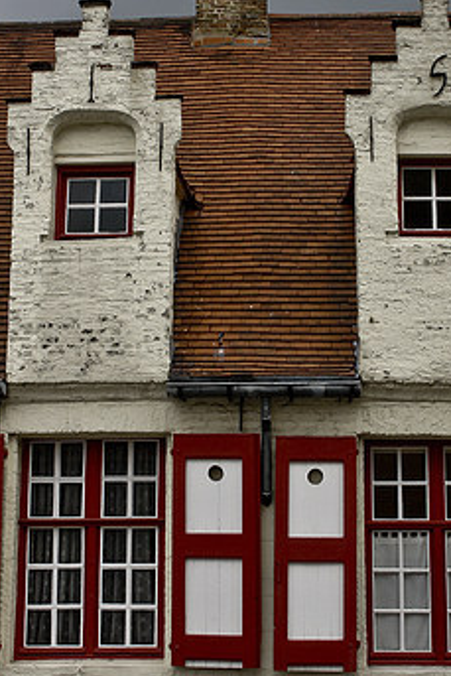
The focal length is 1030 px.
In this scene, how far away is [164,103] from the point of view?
954 cm

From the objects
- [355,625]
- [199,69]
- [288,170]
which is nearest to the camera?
[355,625]

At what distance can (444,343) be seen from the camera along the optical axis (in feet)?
29.3

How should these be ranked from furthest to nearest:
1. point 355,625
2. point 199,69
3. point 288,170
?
point 199,69 → point 288,170 → point 355,625

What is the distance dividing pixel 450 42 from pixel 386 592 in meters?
5.06

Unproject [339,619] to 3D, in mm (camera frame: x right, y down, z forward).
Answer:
(957, 2360, 8501)

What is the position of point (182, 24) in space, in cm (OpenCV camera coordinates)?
(-58, -423, 1403)

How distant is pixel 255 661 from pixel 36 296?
371 centimetres

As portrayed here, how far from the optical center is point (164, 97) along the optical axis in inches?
374

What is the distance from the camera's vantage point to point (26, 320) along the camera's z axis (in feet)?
30.3

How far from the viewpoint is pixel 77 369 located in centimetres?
907

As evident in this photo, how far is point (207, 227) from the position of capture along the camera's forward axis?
33.8 feet

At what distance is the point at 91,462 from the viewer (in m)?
9.19

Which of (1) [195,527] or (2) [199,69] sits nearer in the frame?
(1) [195,527]

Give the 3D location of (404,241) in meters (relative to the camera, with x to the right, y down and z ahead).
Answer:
(1.60, -0.86, 9.12)

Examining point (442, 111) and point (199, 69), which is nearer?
point (442, 111)

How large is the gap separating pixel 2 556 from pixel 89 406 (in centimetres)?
149

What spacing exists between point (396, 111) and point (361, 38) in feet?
14.4

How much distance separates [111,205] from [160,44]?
465cm

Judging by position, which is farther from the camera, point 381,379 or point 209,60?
point 209,60

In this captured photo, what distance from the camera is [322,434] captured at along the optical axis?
29.2 feet

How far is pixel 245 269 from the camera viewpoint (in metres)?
9.87

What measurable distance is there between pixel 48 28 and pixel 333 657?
31.6 feet
